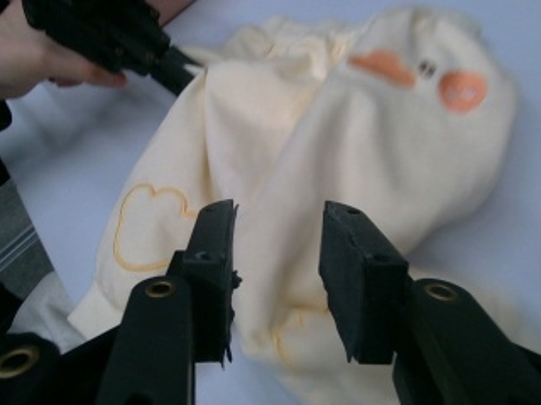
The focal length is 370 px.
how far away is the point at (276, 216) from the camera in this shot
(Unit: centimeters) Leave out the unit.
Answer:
18.4
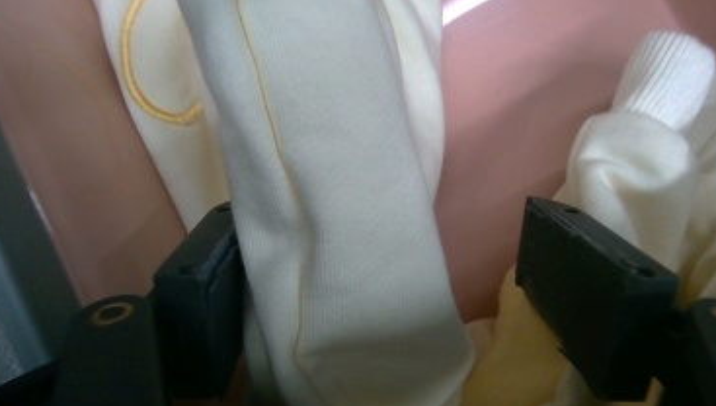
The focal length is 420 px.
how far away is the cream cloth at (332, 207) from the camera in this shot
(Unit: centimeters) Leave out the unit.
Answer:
6.2
